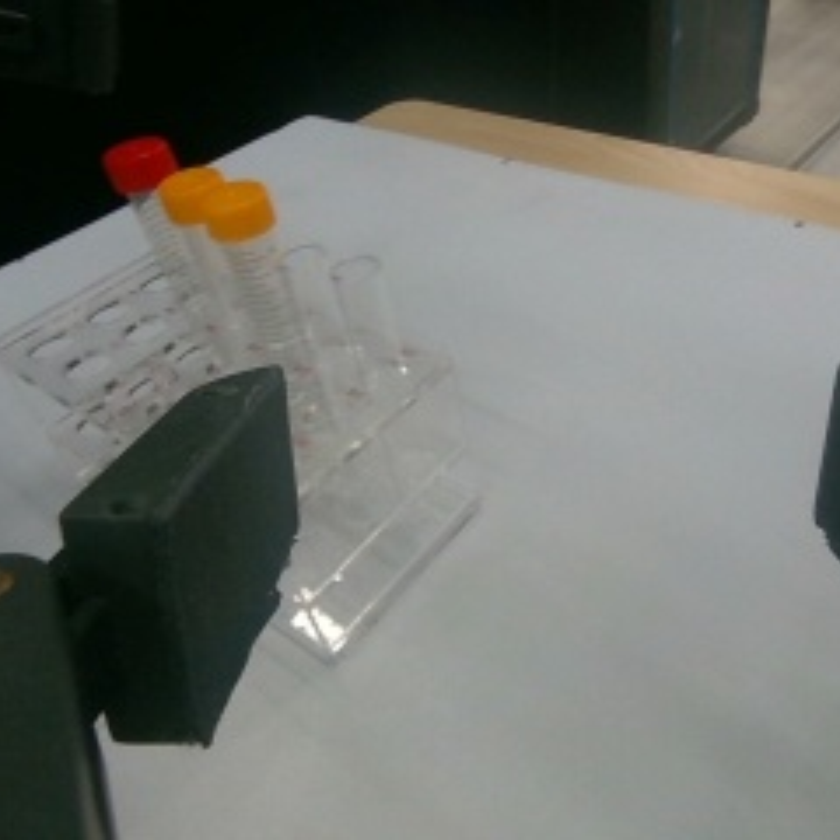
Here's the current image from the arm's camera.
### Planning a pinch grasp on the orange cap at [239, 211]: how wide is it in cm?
2.0 centimetres.

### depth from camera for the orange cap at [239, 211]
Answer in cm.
22.6 centimetres.

